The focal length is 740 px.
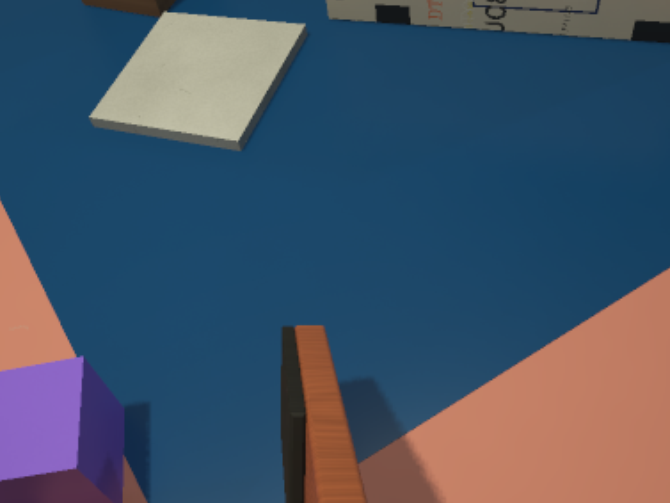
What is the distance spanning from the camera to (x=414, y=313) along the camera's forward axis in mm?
166

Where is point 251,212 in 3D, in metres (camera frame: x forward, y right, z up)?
(0.190, -0.021, 0.010)

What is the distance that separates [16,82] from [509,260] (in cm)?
16.7

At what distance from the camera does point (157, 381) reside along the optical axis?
16.2cm

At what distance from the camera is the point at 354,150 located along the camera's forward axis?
19.9 cm

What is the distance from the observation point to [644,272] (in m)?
0.166

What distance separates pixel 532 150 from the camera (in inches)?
7.54

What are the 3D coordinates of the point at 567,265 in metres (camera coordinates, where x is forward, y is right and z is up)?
(0.169, 0.050, -0.003)

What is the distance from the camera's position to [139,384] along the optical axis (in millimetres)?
162

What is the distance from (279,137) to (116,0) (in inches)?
3.56

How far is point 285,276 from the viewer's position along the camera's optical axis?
176mm

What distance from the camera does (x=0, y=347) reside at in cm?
17.4
